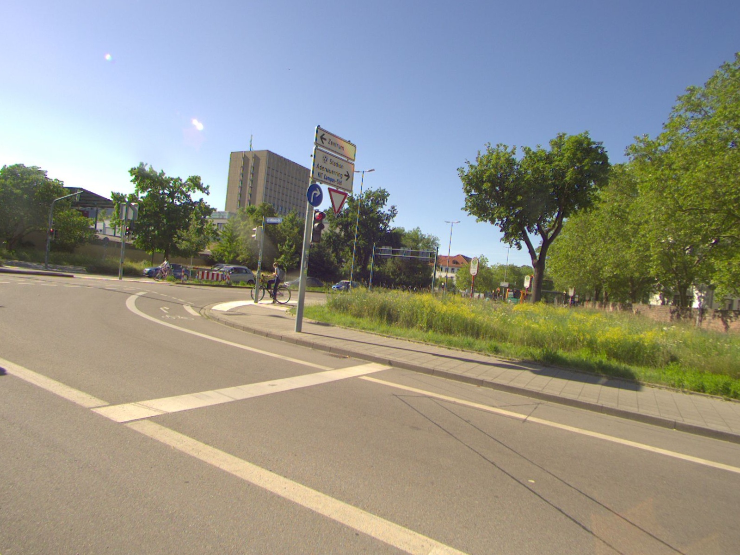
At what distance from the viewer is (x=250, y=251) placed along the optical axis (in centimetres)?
6695

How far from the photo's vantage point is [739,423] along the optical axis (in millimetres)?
7562

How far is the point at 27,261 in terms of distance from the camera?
3942 cm

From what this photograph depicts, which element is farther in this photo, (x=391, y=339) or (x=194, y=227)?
(x=194, y=227)

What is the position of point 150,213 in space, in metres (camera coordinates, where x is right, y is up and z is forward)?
(-24.51, 6.83, 50.13)

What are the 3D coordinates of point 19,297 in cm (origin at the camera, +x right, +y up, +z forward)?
(-996, -55, 1253)

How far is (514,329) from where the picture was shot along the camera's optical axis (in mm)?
13329

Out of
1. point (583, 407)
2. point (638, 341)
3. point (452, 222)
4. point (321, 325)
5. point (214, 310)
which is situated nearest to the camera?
point (583, 407)

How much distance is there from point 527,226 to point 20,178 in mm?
41399

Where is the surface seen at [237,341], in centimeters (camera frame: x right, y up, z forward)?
(-303, -140, 1029)

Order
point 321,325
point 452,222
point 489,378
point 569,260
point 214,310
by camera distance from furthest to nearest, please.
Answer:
point 452,222
point 569,260
point 214,310
point 321,325
point 489,378

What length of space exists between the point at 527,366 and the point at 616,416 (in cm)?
325

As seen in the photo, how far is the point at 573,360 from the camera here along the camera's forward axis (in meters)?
11.3

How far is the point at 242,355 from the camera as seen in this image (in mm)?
8601

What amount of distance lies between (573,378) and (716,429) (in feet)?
9.55

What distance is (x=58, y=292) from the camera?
49.2ft

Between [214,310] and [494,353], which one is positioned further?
[214,310]

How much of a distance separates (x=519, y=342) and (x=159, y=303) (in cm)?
1199

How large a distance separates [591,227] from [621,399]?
4186 cm

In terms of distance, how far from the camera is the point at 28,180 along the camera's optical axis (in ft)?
127

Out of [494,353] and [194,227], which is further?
[194,227]

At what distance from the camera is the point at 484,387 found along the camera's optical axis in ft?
28.3

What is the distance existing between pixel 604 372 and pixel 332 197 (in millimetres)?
7820
